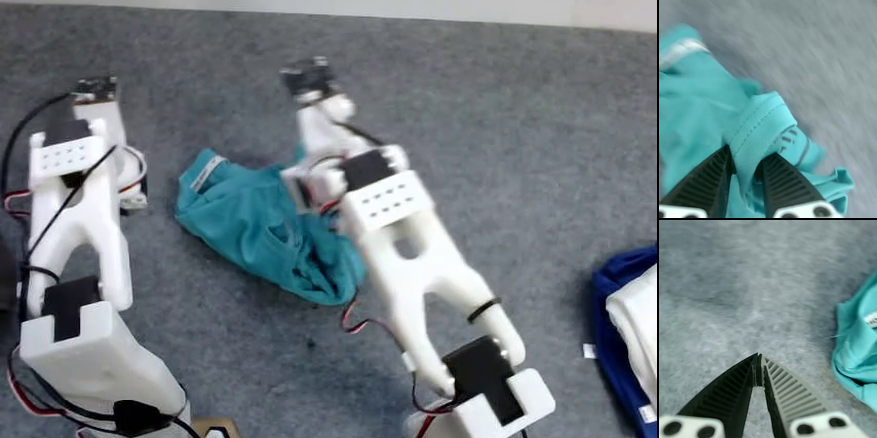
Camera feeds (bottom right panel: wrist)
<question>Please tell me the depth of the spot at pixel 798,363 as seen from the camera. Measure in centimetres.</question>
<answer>15.8</answer>
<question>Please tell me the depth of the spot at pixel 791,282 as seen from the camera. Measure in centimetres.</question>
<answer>13.7</answer>
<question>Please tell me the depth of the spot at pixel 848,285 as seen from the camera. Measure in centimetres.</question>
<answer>13.7</answer>
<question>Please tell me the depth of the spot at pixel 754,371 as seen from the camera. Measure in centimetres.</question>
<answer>11.9</answer>
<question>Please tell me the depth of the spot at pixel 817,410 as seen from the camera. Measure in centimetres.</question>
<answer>8.0</answer>
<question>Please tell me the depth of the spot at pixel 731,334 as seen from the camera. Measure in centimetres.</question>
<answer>14.9</answer>
